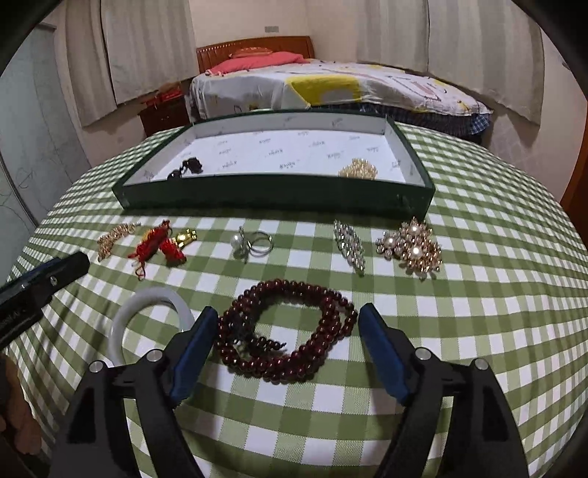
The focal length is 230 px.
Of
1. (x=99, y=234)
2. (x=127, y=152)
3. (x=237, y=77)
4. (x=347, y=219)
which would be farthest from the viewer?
(x=237, y=77)

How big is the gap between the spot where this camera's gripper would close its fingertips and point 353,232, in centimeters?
7.3

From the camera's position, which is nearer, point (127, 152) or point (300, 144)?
point (300, 144)

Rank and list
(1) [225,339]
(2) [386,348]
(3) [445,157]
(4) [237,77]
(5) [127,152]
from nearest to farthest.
(2) [386,348]
(1) [225,339]
(3) [445,157]
(5) [127,152]
(4) [237,77]

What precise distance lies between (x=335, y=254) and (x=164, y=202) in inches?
6.91

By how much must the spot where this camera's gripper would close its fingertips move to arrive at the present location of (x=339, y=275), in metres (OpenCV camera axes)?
(0.032, -0.021, 0.012)

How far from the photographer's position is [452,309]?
0.371ft

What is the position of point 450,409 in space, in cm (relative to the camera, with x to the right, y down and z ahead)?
(8.7, 8.5, 7.3)

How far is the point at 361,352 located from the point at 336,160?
8.12 inches

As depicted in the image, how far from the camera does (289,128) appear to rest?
31.7 cm

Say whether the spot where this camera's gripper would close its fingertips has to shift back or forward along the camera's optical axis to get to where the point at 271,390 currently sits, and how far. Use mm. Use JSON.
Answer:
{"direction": "back", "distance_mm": 31}

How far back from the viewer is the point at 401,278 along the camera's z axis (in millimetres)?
134

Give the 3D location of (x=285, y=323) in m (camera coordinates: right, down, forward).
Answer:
(-0.001, 0.040, 0.123)

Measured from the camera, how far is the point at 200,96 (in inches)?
56.41

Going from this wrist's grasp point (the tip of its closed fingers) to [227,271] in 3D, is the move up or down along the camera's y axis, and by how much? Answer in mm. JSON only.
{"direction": "up", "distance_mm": 23}

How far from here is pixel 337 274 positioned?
0.464 ft

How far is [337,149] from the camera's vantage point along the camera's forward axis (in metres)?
0.259

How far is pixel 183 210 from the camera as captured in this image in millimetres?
204

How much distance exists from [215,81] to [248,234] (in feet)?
4.369

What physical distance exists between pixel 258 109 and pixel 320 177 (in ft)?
1.957

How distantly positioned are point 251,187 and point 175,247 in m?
0.076

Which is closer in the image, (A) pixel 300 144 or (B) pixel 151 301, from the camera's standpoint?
(B) pixel 151 301

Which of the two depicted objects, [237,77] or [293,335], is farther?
[237,77]

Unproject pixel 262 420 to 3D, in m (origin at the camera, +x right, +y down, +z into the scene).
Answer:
(-0.012, 0.082, 0.087)

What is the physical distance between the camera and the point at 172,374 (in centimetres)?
6.3

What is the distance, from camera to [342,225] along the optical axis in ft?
0.529

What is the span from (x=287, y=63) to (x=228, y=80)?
129.0cm
